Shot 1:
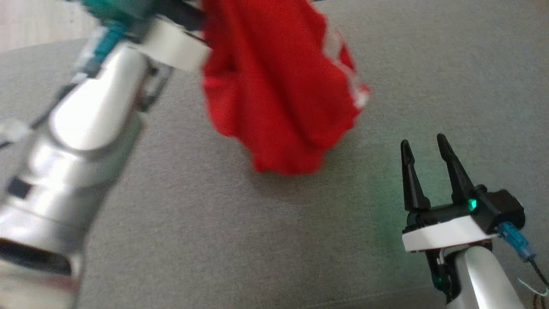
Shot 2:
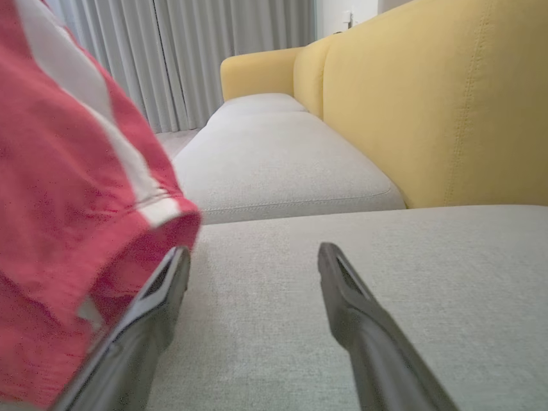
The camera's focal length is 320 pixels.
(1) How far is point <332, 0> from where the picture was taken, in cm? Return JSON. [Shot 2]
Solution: {"value_cm": 253.5}
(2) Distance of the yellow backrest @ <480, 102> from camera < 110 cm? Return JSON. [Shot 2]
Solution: {"value": true}
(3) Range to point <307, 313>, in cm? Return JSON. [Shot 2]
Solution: {"value_cm": 24.7}
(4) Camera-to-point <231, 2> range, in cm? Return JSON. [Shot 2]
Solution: {"value_cm": 324.8}
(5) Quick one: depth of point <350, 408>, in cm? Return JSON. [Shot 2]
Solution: {"value_cm": 17.7}
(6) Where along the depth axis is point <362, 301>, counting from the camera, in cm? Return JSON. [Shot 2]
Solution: {"value_cm": 7.8}
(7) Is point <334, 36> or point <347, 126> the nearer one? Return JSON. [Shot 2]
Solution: {"value": "point <347, 126>"}
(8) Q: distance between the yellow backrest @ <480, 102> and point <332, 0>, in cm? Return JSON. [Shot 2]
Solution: {"value_cm": 247.5}
